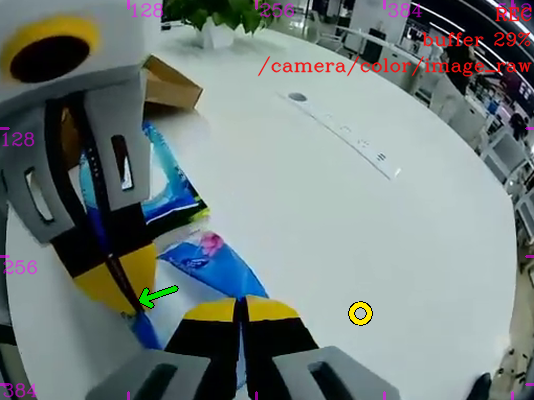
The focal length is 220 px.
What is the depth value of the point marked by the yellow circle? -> 187 mm
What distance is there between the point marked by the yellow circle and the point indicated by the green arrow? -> 196 mm
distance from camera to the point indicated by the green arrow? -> 101 mm
